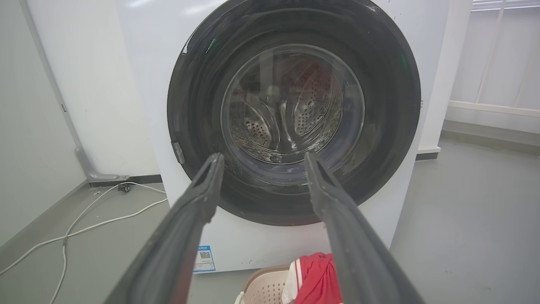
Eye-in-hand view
Depth-wise, the door @ (392, 105) or the spot at (144, 161): which comes first?
The door @ (392, 105).
Depth-wise, the spot at (331, 53) or the spot at (229, 128): which comes first?
The spot at (331, 53).
Depth-wise, the spot at (410, 250) or the spot at (368, 107): which comes first?
The spot at (368, 107).
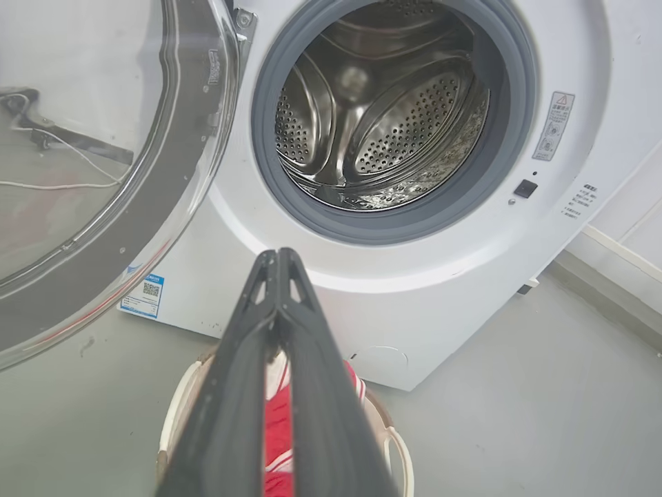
Depth-wise, the spot at (534, 172) or the washing machine @ (418, 304): which comes first?
The spot at (534, 172).
Depth-wise, the spot at (396, 89) or the grey sticker @ (554, 126): which comes first?
The grey sticker @ (554, 126).
Depth-wise, the spot at (208, 254) or the warning triangle @ (562, 99): which comes first?
The warning triangle @ (562, 99).
